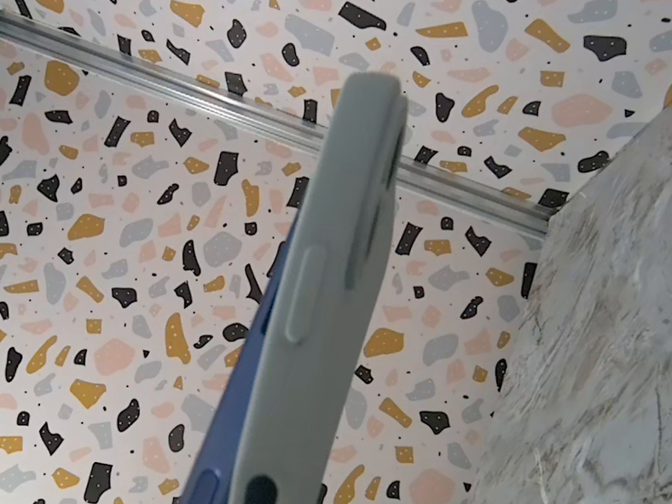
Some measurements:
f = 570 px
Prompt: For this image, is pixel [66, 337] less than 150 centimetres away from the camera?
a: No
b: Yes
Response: b

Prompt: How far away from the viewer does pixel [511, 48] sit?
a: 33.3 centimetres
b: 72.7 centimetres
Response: b

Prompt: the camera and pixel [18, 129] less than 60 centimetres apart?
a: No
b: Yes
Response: a

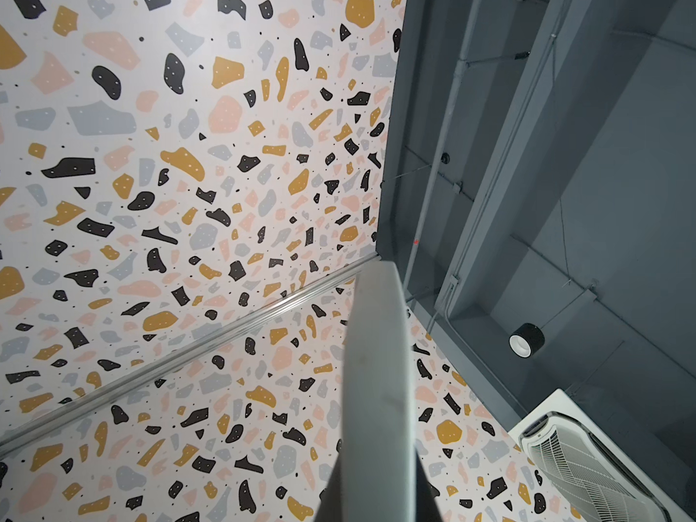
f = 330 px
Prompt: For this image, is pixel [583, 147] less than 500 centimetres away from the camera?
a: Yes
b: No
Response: a

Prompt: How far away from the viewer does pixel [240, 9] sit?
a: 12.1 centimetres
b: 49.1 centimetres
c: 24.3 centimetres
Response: b

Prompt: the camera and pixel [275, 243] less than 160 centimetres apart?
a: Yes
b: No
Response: a

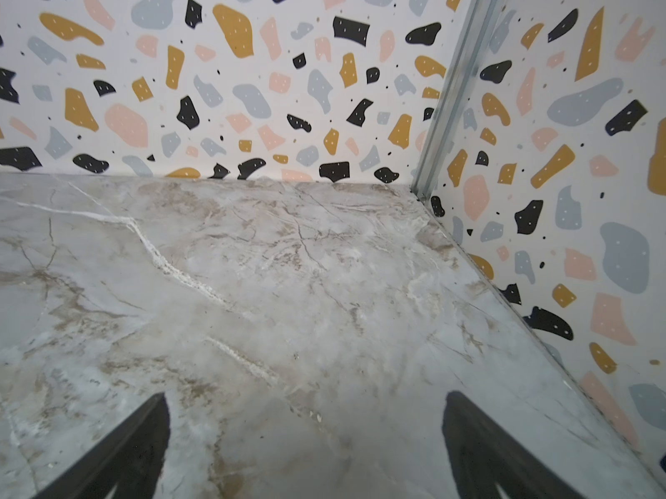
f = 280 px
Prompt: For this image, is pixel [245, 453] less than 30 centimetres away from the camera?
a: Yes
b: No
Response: a

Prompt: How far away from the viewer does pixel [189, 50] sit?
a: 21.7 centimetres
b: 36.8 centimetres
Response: b

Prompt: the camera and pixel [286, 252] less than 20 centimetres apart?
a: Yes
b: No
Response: b

